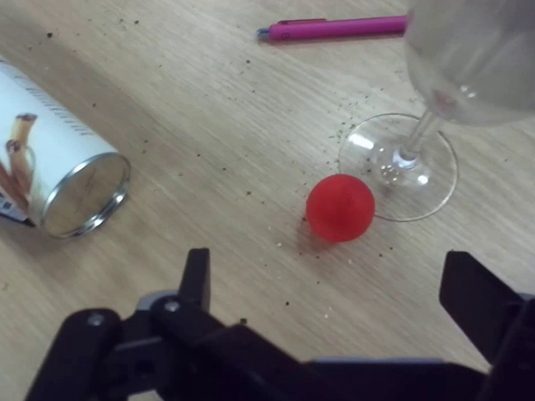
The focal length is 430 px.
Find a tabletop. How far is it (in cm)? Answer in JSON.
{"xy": [203, 157], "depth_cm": 31.8}
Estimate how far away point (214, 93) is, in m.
0.332
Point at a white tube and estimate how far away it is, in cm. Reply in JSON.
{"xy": [4, 111], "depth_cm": 26.8}
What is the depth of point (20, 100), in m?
0.273
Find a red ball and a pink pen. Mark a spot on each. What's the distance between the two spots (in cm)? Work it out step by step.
Red ball: pixel (339, 208), depth ≈ 25.8 cm
Pink pen: pixel (343, 28), depth ≈ 33.3 cm
Gap across the image ≈ 14.1 cm
Depth gap = 33.3 − 25.8 = 7.5 cm
Distance = √(gap across the image² + depth gap²) = √(14.1² + 7.5²) = 16.0 cm
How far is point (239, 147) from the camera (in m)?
0.319
